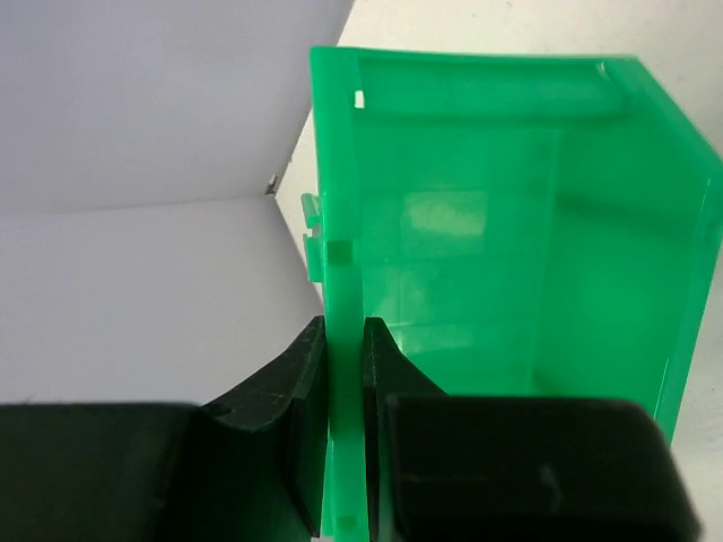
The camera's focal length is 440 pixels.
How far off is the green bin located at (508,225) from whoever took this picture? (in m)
Roughly 0.216m from the viewpoint.

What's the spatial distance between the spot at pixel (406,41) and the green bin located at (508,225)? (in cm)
My estimate is 28.9cm.

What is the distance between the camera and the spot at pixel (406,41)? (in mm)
Its depth is about 422mm.

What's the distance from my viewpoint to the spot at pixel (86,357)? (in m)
It's about 0.525m away.

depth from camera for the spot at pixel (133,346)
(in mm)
The camera is 553mm from the spot at pixel (133,346).

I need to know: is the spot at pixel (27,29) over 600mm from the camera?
no

